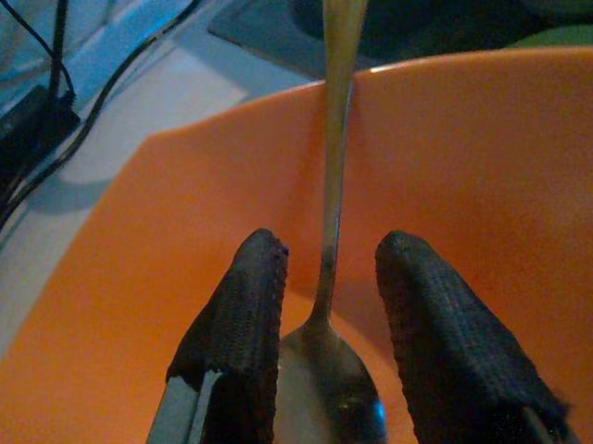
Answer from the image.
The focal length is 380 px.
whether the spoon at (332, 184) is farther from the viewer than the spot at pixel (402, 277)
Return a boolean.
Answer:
true
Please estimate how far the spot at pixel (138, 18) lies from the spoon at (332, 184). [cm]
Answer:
36.0 centimetres
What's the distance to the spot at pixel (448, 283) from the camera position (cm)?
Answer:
7.1 centimetres
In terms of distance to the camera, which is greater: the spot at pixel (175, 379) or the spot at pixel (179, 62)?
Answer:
the spot at pixel (179, 62)
